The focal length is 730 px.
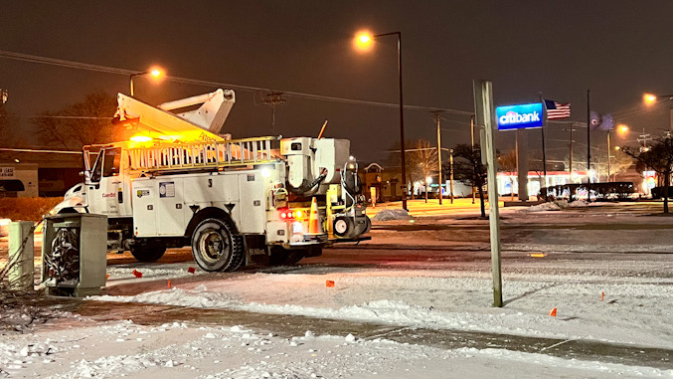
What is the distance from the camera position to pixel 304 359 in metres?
6.96

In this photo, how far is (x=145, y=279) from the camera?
14432mm

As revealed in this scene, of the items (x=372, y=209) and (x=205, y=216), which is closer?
(x=205, y=216)

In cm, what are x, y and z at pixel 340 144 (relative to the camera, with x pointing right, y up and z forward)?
(9, 97, 1570)

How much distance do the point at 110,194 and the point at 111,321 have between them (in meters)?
7.99

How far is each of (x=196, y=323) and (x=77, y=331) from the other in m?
1.43

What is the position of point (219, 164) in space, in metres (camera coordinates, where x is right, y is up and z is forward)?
(-2.49, 0.53, 15.42)

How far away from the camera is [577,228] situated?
82.1 ft

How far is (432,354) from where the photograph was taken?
23.4 ft

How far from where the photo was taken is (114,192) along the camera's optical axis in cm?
1688

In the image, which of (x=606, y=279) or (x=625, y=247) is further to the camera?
(x=625, y=247)

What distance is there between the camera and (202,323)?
9243 mm

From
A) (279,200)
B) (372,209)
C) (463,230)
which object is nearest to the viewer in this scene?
(279,200)

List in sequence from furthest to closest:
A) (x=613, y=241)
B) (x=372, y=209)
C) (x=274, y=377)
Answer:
(x=372, y=209) > (x=613, y=241) > (x=274, y=377)

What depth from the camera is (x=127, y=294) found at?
1221 cm

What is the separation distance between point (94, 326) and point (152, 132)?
29.3ft

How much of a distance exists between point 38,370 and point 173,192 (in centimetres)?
936

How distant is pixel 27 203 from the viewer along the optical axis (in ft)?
171

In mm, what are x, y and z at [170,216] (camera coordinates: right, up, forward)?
(-3657, -591, 15987)

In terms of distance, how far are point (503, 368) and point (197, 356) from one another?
2978mm

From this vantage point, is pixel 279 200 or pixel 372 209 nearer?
pixel 279 200

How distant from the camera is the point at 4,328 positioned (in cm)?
873

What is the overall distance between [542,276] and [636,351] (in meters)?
5.89
